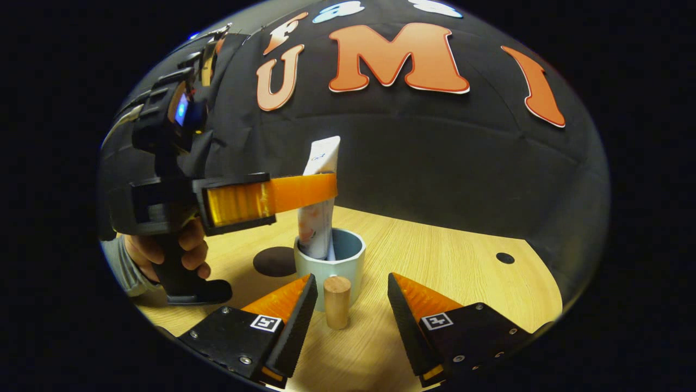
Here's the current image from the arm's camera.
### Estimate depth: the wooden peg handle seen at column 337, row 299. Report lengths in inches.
4.6 inches

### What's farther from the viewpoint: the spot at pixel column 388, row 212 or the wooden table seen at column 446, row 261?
The spot at pixel column 388, row 212

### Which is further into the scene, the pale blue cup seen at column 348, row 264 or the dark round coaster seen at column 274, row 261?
The dark round coaster

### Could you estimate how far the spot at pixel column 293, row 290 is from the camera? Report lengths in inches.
4.4 inches

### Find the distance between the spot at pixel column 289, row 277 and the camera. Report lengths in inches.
9.3 inches

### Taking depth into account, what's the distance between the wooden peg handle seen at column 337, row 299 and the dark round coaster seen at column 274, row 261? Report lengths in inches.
7.9 inches

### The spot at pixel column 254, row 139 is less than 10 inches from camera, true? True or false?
False

